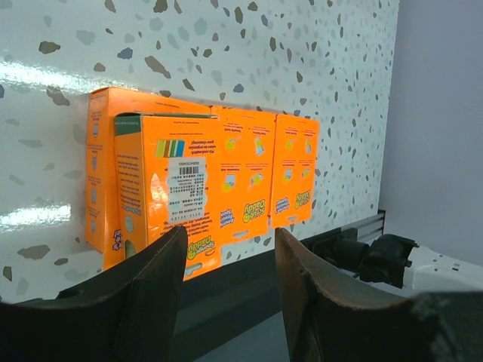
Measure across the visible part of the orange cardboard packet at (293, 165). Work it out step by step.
Real size ~ 15.0 cm
Opposite edges: (290, 223), (297, 117)
Apparent size = sqrt((297 - 290)**2 + (223 - 117)**2) = 106 px
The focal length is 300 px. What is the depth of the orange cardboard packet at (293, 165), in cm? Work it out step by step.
Distance from the camera = focal length * real size / apparent size = 300 * 15.0 / 106 = 42.5 cm
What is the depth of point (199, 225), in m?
0.24
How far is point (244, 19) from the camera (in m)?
0.37
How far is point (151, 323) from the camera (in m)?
0.09
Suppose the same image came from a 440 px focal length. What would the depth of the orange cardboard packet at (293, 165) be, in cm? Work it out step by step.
Distance from the camera = focal length * real size / apparent size = 440 * 15.0 / 106 = 62.3 cm
